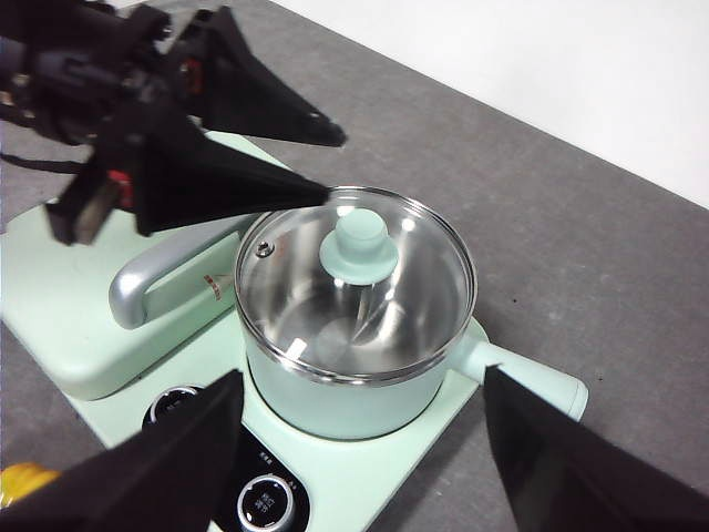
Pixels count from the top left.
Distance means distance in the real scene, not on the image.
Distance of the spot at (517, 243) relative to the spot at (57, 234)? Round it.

0.46 m

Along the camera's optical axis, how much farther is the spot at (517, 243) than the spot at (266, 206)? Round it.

0.33 m

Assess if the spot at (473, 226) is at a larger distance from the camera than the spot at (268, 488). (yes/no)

Yes

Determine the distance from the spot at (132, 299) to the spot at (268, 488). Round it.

0.15 m

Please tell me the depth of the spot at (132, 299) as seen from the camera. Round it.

0.33 m

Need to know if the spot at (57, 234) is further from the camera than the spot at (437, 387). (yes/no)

No

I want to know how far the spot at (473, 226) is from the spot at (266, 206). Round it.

0.38 m

